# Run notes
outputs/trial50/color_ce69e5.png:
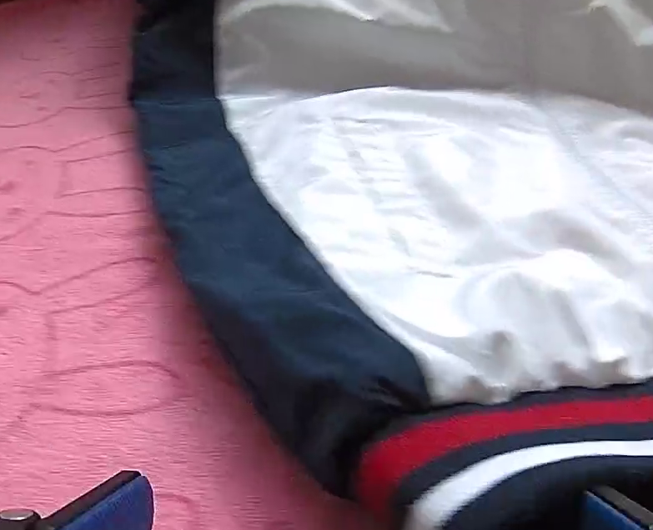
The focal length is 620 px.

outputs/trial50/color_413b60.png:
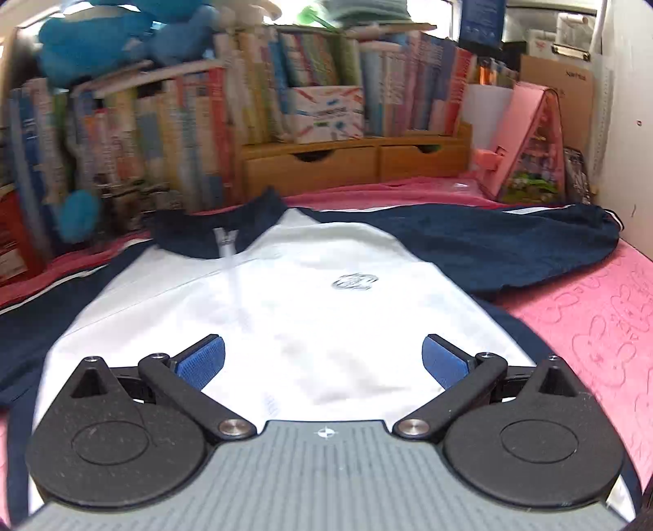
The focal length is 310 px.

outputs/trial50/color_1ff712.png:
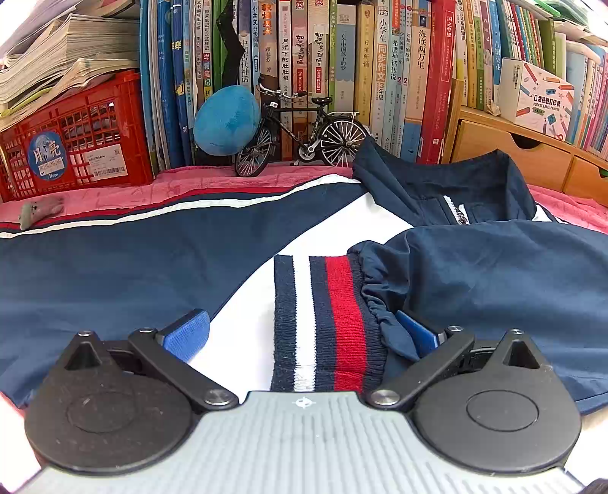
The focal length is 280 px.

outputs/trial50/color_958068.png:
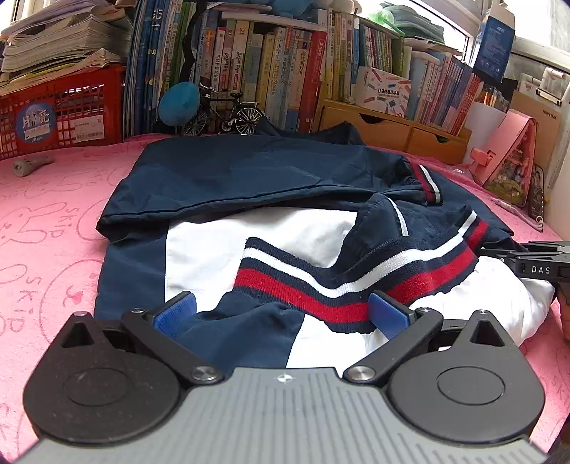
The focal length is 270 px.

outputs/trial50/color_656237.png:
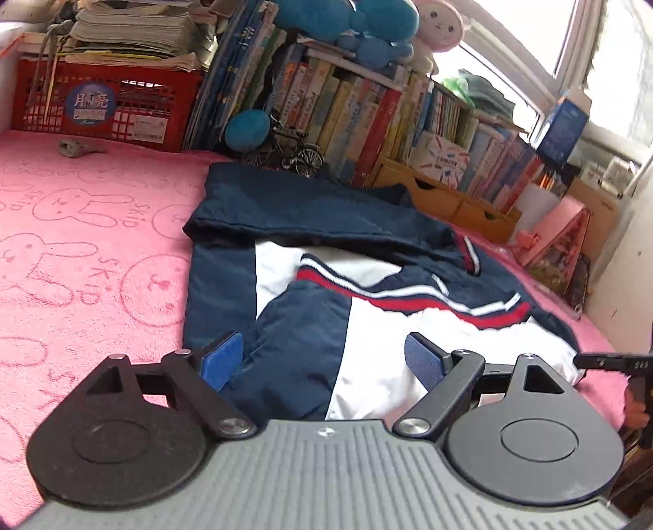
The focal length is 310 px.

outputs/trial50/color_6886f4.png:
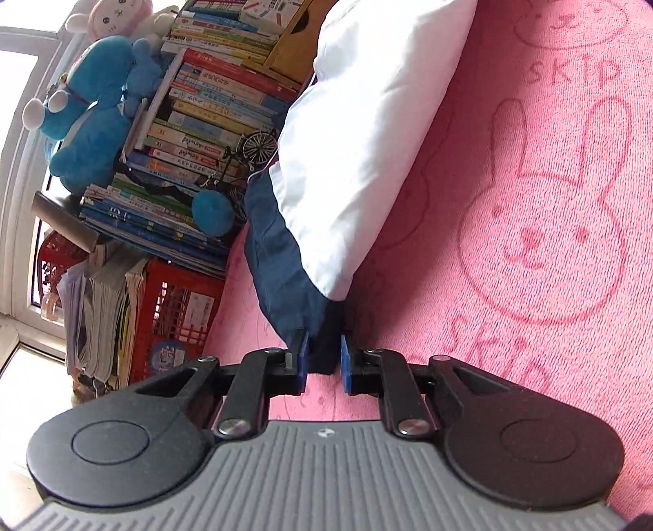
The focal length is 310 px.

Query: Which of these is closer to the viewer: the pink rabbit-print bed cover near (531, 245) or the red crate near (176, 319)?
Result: pink rabbit-print bed cover
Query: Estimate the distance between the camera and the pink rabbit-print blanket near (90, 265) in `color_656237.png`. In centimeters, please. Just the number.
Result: 17.0
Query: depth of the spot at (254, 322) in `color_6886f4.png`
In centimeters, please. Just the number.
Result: 31.6
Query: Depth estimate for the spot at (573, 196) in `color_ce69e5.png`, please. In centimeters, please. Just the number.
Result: 30.0
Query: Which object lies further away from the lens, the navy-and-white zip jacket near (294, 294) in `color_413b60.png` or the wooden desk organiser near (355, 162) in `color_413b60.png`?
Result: wooden desk organiser
